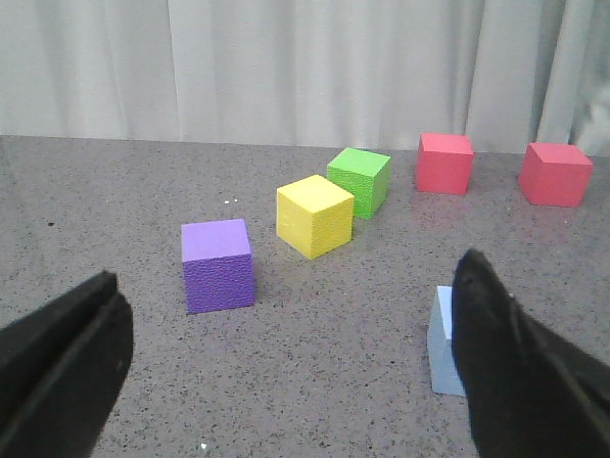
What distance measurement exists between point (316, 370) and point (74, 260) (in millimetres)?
288

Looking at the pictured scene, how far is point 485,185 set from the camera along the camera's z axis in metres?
0.69

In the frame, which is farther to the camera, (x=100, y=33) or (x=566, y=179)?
(x=100, y=33)

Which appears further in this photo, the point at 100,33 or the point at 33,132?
the point at 33,132

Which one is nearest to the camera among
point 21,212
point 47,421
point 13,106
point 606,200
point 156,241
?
point 47,421

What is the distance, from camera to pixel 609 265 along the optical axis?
0.54 metres

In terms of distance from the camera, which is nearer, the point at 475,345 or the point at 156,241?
the point at 475,345

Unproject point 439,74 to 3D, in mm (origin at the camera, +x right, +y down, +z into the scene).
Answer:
(195, -223, 716)

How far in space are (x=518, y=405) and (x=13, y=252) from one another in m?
0.57

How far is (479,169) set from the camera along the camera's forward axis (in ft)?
2.38

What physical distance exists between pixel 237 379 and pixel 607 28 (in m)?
0.68

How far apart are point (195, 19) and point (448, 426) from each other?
1.944ft

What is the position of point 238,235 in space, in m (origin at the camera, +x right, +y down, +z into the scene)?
(-0.062, 0.006, 0.466)

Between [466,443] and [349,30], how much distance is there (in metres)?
0.54

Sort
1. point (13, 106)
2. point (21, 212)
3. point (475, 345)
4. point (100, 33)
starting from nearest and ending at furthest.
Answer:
point (475, 345) < point (21, 212) < point (100, 33) < point (13, 106)

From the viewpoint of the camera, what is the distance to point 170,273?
51.3 centimetres

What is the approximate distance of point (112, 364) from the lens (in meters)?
0.09

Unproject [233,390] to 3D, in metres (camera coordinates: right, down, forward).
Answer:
(-0.055, 0.124, 0.396)

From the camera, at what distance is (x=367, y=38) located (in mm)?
693

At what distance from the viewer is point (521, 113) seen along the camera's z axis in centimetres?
73.6

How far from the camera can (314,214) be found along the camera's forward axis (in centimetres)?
50.6

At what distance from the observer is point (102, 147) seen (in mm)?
764

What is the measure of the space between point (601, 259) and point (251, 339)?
38.7 centimetres
